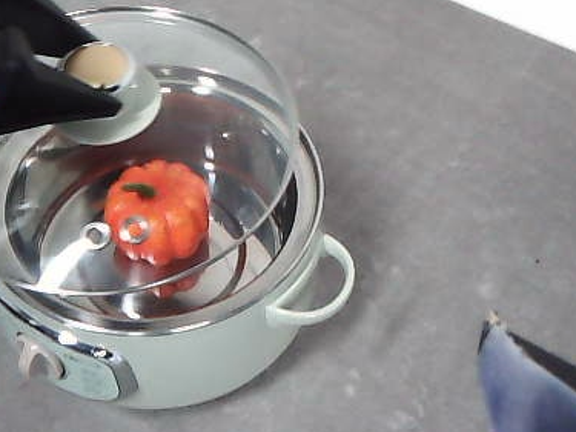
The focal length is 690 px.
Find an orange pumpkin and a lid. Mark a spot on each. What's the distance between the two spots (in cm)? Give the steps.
Orange pumpkin: pixel (157, 206), depth ~ 49.3 cm
Lid: pixel (85, 214), depth ~ 57.2 cm
Difference across the image ~ 6.9 cm
Depth difference = 57.2 - 49.3 = 7.9 cm
Distance = sqrt(difference across the image**2 + depth difference**2) = sqrt(6.9**2 + 7.9**2) = 10.5 cm
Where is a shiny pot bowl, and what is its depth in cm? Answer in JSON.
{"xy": [106, 349], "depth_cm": 42.4}
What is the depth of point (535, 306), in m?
0.58
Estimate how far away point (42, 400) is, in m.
0.52
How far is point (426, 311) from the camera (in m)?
0.57
